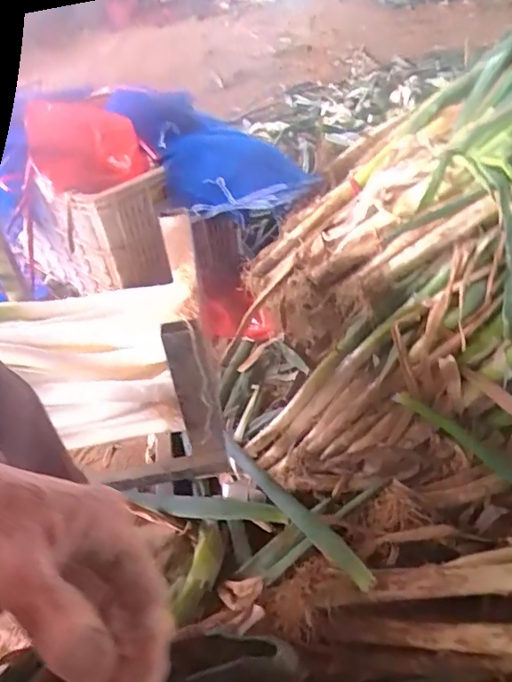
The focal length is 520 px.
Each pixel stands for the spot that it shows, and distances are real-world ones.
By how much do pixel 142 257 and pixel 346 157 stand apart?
45.6 centimetres

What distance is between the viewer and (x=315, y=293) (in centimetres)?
85.2

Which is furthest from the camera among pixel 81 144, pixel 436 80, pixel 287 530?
pixel 436 80

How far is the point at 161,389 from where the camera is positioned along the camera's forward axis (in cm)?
57.4

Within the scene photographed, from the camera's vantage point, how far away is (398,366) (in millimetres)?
740

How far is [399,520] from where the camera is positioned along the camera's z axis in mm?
624

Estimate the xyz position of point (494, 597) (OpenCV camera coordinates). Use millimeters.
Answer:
(236, 254, 515)

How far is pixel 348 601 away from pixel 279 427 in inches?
12.99

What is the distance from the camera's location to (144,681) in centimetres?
19.7

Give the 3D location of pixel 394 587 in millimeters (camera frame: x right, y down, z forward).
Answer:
(135, 242, 510)

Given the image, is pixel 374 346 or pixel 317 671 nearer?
pixel 317 671

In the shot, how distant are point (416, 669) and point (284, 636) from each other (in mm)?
126

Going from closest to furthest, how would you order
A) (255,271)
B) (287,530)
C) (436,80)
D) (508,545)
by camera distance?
(508,545) < (287,530) < (255,271) < (436,80)

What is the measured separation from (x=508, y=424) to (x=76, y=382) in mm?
550

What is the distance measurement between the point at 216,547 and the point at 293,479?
0.145 metres

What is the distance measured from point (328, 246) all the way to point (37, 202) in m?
0.678

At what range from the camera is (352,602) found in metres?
0.515

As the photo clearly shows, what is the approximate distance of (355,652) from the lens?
19.82 inches

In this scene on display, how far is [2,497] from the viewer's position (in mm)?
210

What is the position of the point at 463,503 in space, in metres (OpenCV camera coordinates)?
(0.258, 0.202, 0.647)

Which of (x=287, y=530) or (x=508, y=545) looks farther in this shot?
(x=287, y=530)

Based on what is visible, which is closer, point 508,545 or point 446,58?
point 508,545

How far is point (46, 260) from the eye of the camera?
1323mm
